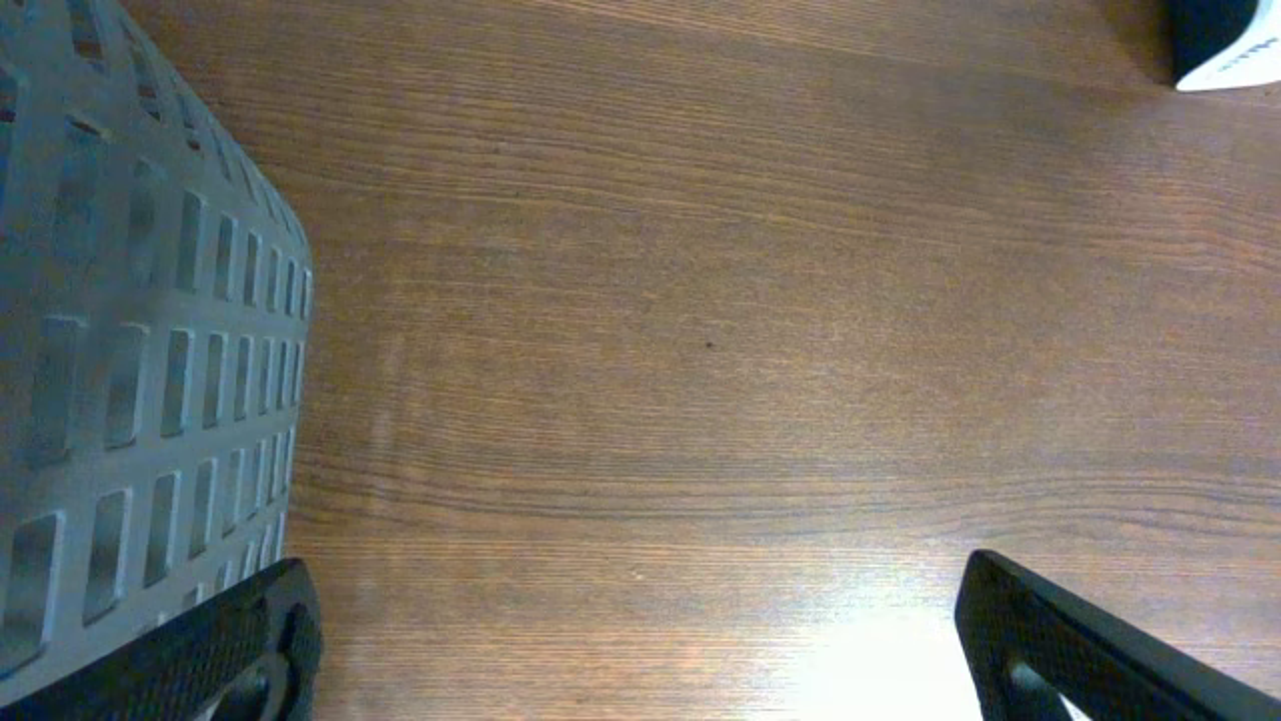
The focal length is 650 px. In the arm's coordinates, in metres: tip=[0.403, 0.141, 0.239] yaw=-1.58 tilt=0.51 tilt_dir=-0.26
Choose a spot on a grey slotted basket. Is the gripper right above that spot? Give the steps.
Grey slotted basket: pixel (157, 259)
Where the gripper would land: (575, 444)
Error right in the picture ~ -0.104 m
Error up in the picture ~ 0.059 m
Picture right, in the arm's axes = (cos(yaw), sin(yaw)) = (cos(-1.58), sin(-1.58)) = (-0.009, -1.000)
Picture up, in the arm's axes = (-sin(yaw), cos(yaw)) = (1.000, -0.009)
Move = error right * picture right + error up * picture up = -0.104 * (-0.009, -1.000) + 0.059 * (1.000, -0.009) = (0.060, 0.103) m
Target = tip + move = (0.403, 0.141) + (0.060, 0.103) = (0.463, 0.244) m
Distance to move = sqrt(0.060**2 + 0.103**2) = 0.119 m
Lined up (within 0.02 m)? 0.119 >= 0.02, so no
